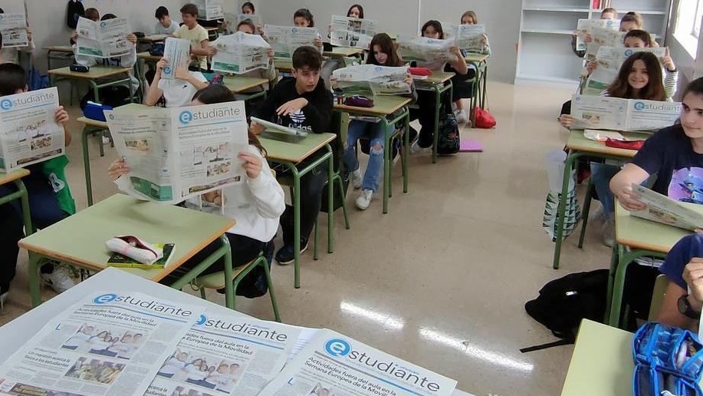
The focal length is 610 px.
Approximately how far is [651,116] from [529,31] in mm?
5934

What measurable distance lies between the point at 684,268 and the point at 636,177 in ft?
3.28

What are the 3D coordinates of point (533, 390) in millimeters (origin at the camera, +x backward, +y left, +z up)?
(-2401, -691, -734)

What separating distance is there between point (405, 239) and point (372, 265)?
1.35 ft

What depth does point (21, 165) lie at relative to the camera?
2475 mm

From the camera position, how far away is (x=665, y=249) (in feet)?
6.59

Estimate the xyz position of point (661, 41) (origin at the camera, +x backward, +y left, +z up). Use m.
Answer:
(-8.12, -3.98, 2.02)

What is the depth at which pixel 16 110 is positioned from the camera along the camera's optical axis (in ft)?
7.88

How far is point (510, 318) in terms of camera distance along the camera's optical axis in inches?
114

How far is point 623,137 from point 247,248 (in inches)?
83.7

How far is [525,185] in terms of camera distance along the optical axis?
4717 mm

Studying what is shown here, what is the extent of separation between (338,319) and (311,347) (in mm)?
1782

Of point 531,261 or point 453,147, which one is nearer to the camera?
point 531,261

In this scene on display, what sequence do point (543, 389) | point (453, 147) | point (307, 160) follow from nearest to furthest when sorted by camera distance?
1. point (543, 389)
2. point (307, 160)
3. point (453, 147)

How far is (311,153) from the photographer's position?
307 cm

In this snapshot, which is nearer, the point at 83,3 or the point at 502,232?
the point at 502,232

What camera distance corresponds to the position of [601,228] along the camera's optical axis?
3925mm

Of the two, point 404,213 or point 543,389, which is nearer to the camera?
point 543,389

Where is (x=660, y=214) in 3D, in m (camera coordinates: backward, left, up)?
(-2.15, -1.05, -0.06)

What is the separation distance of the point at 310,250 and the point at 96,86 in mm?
2830

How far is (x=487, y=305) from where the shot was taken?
2998mm

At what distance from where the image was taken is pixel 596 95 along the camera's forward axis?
3742 mm

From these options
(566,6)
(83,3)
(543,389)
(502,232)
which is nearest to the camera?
(543,389)
